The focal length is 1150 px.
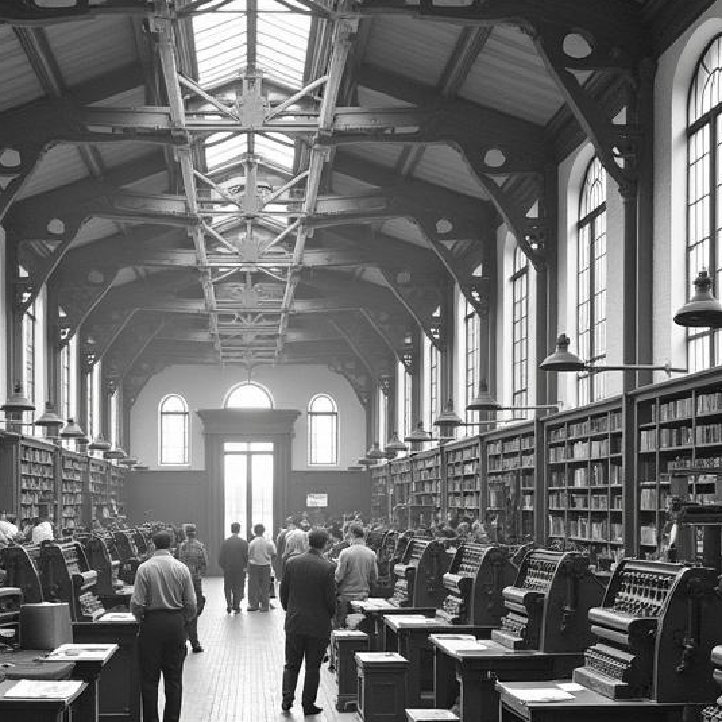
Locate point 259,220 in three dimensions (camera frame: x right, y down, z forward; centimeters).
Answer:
(-164, -224, 1873)

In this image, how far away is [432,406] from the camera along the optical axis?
21.0 meters

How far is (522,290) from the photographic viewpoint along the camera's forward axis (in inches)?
601

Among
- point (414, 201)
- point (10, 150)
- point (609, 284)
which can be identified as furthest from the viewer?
point (414, 201)

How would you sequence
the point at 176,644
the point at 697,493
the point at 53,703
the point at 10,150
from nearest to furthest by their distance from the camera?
the point at 53,703
the point at 176,644
the point at 697,493
the point at 10,150

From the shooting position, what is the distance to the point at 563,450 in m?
12.6

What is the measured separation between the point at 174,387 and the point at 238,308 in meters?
5.37

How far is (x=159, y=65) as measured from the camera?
512 inches

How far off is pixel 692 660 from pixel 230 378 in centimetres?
2465

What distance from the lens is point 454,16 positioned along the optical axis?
10.3 meters

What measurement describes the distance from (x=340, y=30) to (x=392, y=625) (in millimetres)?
5678

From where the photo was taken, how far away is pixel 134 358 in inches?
1003

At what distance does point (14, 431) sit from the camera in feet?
49.9

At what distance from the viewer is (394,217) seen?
17323 millimetres

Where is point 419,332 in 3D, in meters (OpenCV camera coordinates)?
(1.08, -0.51, 22.32)

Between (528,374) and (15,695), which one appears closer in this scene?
(15,695)

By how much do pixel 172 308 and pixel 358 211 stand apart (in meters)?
7.87

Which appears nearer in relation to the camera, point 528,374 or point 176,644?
point 176,644

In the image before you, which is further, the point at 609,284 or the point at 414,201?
the point at 414,201

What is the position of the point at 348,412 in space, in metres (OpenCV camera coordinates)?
(-0.31, 1.28, 28.39)

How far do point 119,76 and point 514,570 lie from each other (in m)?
8.86

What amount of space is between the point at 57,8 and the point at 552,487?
7061 millimetres

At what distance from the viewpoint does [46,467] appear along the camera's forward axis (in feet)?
59.7
